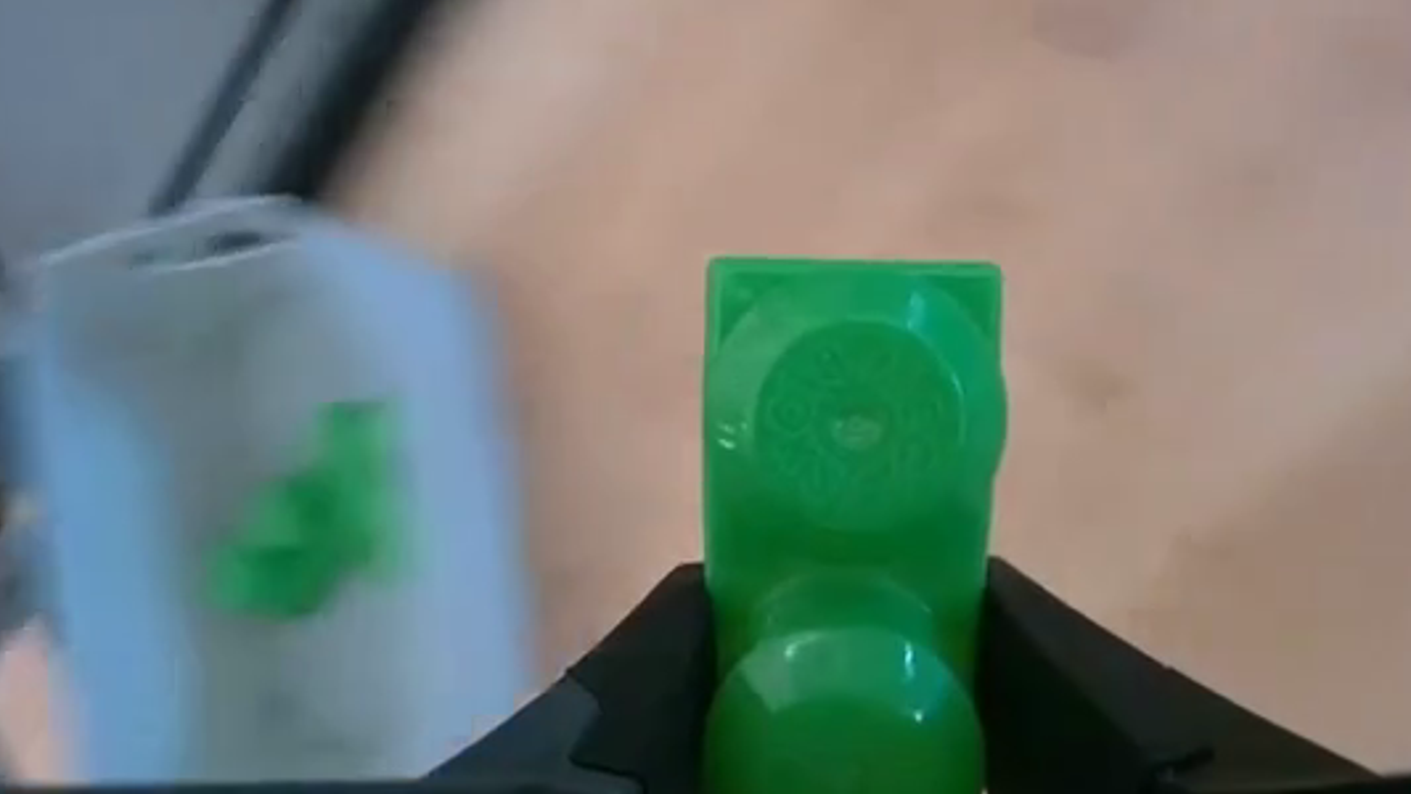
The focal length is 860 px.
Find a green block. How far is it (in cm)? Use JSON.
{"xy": [853, 355], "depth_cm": 8.1}
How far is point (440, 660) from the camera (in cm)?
24.8
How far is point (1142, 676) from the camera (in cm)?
7.2
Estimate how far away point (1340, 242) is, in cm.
20.8
